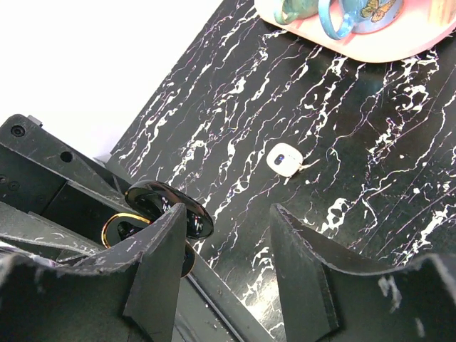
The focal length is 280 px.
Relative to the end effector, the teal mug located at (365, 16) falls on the right.
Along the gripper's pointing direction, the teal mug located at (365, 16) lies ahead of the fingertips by 13 inches.
